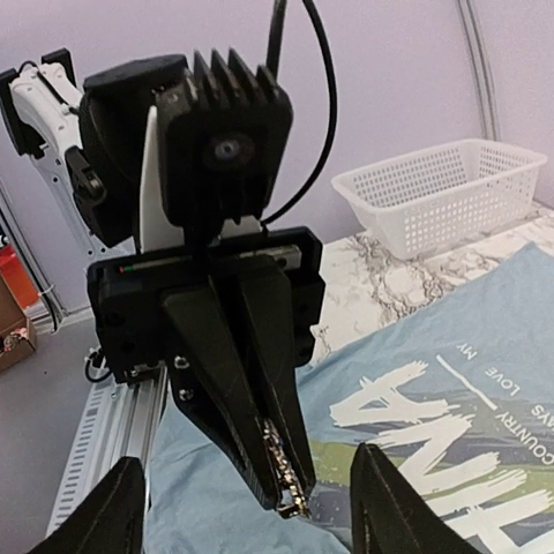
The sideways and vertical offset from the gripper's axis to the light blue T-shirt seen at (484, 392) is 0.243 meters to the right and 0.161 meters down.
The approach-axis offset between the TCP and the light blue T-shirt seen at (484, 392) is 0.181 meters.
